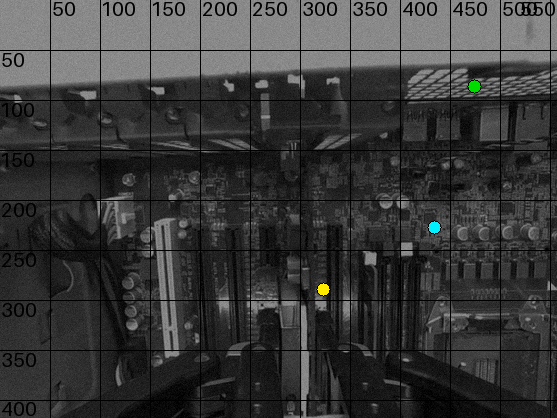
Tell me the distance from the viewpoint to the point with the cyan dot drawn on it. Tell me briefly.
20.7 centimeters, roughly.
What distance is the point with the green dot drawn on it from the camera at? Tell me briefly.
13.5 centimeters, roughly.
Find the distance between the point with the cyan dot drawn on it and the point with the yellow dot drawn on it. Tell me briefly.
Around 7.7 centimeters, point to point.
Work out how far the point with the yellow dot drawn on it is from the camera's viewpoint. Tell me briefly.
Close to 21.3 centimeters.
